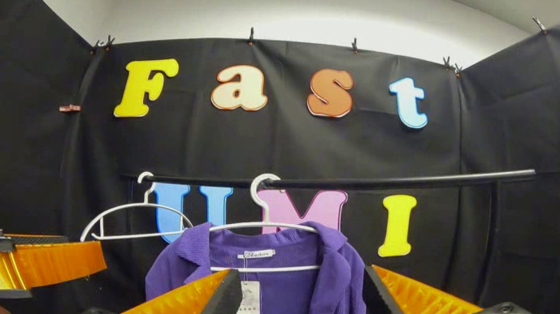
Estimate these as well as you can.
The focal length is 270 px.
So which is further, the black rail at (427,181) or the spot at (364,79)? The spot at (364,79)
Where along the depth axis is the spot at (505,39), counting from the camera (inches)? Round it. Approximately 71in
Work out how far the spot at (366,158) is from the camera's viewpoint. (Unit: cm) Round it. Approximately 100cm
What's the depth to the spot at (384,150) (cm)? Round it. Approximately 101cm
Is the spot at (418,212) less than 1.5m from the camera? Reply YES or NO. YES
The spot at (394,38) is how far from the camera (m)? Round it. Approximately 1.53m
